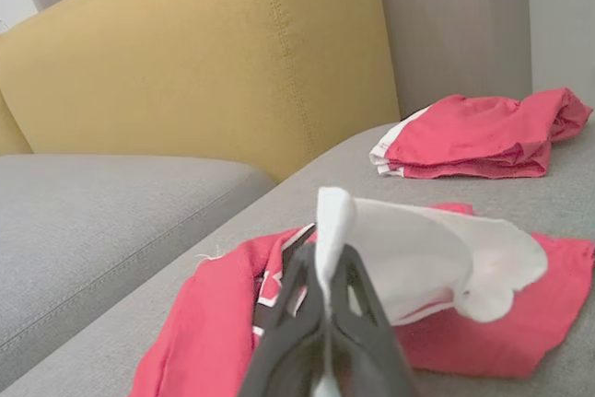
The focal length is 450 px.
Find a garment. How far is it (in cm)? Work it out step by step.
Position in the image: (483, 138)
Edges: (376, 143), (580, 130)
Apparent size = √((580 − 376)² + (143 − 130)²) = 204 px
Actual size ≈ 18.3 cm
Depth = focal length × actual size ÷ apparent size = 450 × 18.3 ÷ 204 = 40.4 cm
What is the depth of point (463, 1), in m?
0.75
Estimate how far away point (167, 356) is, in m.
0.19
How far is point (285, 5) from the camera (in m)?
0.63
